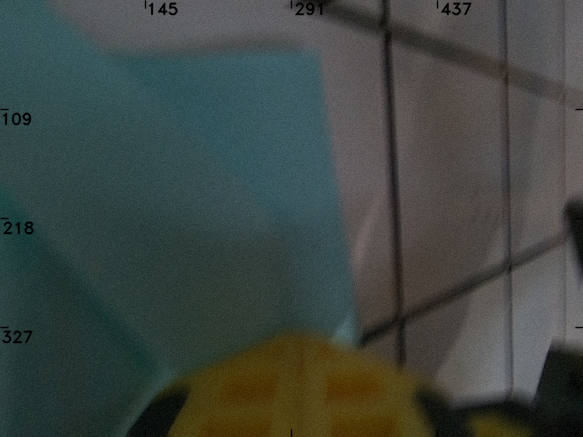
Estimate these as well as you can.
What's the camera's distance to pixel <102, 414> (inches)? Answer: 2.6 inches
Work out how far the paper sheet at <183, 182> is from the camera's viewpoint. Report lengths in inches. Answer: 2.8 inches
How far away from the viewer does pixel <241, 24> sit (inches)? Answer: 3.3 inches
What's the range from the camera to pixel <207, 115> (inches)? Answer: 3.1 inches
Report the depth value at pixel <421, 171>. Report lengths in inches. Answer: 5.3 inches
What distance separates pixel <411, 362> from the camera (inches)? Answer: 5.3 inches
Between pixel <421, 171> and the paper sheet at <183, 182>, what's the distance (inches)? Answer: 3.8 inches
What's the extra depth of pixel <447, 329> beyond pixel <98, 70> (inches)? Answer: 3.6 inches
